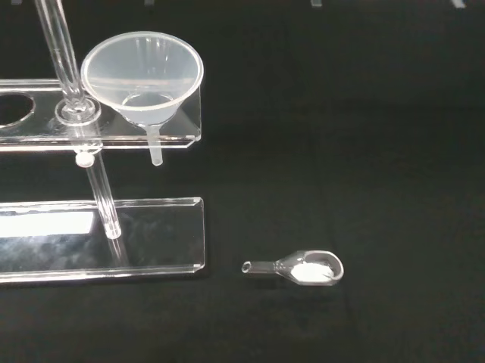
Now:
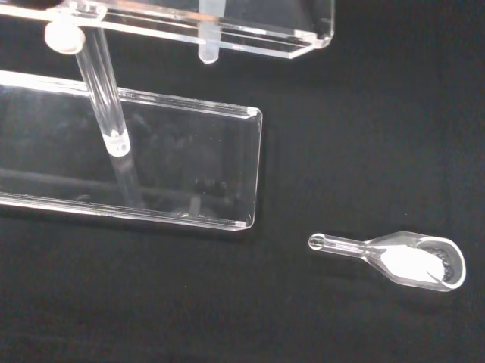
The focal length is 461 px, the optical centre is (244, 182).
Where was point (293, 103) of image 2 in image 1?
[222, 191]
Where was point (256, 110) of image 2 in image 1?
[199, 198]
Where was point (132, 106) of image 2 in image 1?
[120, 209]
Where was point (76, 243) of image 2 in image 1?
[92, 295]
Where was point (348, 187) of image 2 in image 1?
[264, 234]
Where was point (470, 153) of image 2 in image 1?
[340, 202]
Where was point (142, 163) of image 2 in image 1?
[129, 241]
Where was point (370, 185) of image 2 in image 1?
[279, 231]
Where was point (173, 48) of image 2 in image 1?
[142, 172]
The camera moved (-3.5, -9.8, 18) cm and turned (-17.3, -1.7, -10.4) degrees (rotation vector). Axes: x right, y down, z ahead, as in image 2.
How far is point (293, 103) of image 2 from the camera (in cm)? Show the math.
Same point in image 1: (222, 191)
Lens distortion: small
Without the rotation = (222, 191) rotated by (17.3, 1.7, 10.4) degrees = (247, 46)
Shift in y = 46 - 103 = -57 px
Pixels from centre = 46 - 182 = -136 px
Depth = (focal length * move down - pixels from centre * move ahead) / shift = (461 * (-9.8) - (-136) * 18) / (-57) = (-4517.8 - (-2448)) / (-57) = -2069.8 / (-57) = 36.3 cm
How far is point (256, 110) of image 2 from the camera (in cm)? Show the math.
Same point in image 1: (199, 198)
Lens distortion: small
Without the rotation = (199, 198) rotated by (17.3, 1.7, 10.4) degrees = (222, 49)
Shift in y = 49 - 110 = -61 px
Pixels from centre = 49 - 182 = -133 px
Depth = (focal length * move down - pixels from centre * move ahead) / shift = (461 * (-9.8) - (-133) * 18) / (-61) = (-4517.8 - (-2394)) / (-61) = -2123.8 / (-61) = 34.8 cm
